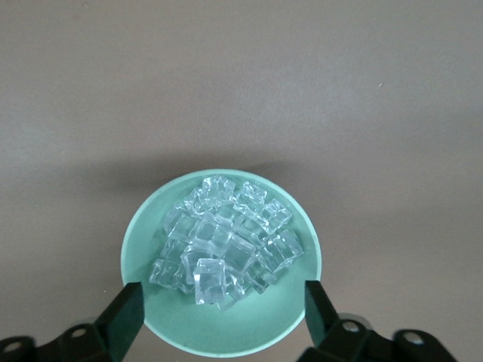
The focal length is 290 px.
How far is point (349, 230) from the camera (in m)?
0.246
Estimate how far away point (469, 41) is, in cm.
22.4
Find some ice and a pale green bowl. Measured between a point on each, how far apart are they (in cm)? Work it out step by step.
Ice: at (210, 289), depth ≈ 21.9 cm
Pale green bowl: at (260, 320), depth ≈ 21.5 cm
Offset across the image ≈ 4.3 cm
Depth offset = 21.9 - 21.5 = 0.4 cm
Distance = √(offset across the image² + depth offset²) = √(4.3² + 0.4²) = 4.3 cm
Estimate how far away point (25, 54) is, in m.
0.223
